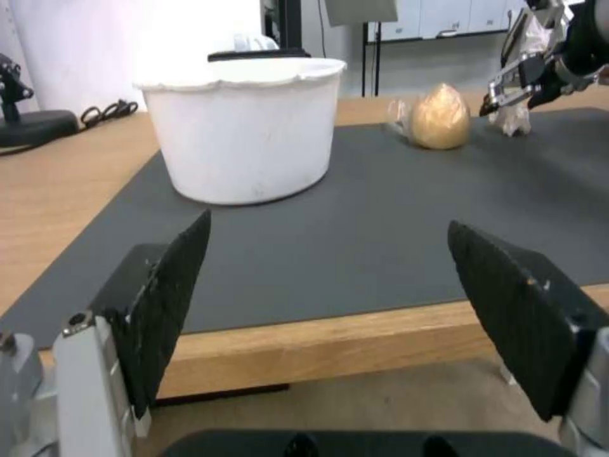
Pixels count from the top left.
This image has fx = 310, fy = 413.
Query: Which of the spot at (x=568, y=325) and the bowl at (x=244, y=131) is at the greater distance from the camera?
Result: bowl at (x=244, y=131)
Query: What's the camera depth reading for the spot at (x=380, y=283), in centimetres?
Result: 20.8
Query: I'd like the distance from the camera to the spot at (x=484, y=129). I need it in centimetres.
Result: 47.5
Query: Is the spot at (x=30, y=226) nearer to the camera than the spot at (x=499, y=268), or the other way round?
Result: spot at (x=499, y=268)
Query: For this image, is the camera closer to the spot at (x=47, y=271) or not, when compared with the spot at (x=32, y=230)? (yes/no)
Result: Yes
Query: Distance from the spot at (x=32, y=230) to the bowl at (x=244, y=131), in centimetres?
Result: 21.7
